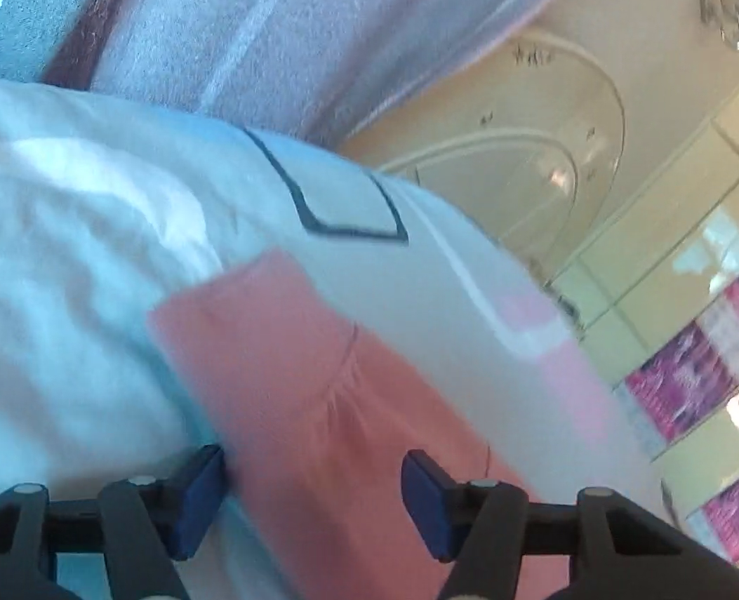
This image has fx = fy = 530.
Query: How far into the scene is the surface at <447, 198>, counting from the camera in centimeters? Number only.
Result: 95
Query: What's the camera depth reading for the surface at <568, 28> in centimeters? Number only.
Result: 81
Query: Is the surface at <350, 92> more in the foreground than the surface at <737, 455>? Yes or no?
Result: Yes.
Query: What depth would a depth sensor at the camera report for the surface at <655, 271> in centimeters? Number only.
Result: 207
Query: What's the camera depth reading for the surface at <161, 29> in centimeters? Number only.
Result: 34
